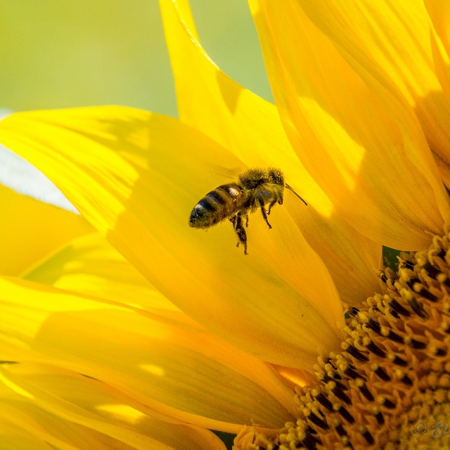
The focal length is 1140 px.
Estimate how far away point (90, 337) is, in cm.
14.9
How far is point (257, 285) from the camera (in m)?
0.152
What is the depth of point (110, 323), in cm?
14.9
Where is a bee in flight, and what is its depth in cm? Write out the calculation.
Pixel: (241, 201)
Edge pixels: (190, 225), (283, 181)
Size in pixels = √((283 - 190)² + (225 - 181)²) = 103 px
Actual size ≈ 1.3 cm
Distance = focal length × actual size / size in pixels = 1140 × 1.3 / 103 = 14.4 cm
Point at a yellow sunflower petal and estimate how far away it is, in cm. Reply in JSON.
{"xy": [107, 346], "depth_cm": 14.9}
